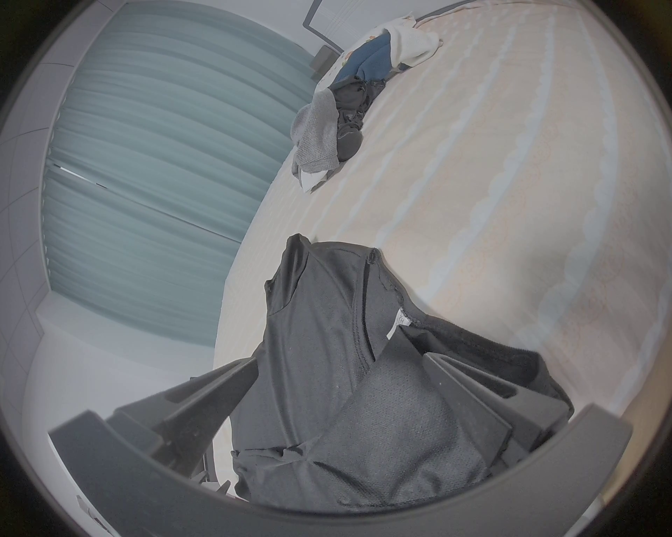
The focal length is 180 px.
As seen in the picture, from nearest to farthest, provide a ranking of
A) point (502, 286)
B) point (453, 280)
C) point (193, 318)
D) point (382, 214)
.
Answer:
1. point (502, 286)
2. point (453, 280)
3. point (382, 214)
4. point (193, 318)

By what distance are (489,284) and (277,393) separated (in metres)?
0.298

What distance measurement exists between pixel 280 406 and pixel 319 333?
137 millimetres

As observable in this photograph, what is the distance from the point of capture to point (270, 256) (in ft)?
1.629

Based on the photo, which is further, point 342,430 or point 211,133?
point 211,133

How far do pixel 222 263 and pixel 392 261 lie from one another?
1893mm

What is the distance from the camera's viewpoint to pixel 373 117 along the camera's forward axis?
0.299 meters

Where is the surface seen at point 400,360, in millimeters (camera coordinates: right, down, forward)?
(45, 64, 114)

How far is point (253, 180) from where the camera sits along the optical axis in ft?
4.444

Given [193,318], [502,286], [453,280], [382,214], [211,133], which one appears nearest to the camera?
[502,286]

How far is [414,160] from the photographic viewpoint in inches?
7.26

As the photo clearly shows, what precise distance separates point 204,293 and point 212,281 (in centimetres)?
21.1

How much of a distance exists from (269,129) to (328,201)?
1.406 m

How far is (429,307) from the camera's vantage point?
127 millimetres

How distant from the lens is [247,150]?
3.944ft

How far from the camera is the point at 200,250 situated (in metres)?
1.487

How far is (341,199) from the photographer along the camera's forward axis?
0.938 feet

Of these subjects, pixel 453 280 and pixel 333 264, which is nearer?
pixel 453 280

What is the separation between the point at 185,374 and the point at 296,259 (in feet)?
8.386

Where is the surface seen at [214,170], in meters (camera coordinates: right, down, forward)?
(-0.960, -0.781, 1.174)

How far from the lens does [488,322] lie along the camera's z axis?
0.091 m

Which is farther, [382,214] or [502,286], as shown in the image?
[382,214]

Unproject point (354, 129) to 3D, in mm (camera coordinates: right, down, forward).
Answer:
(37, -269, 299)
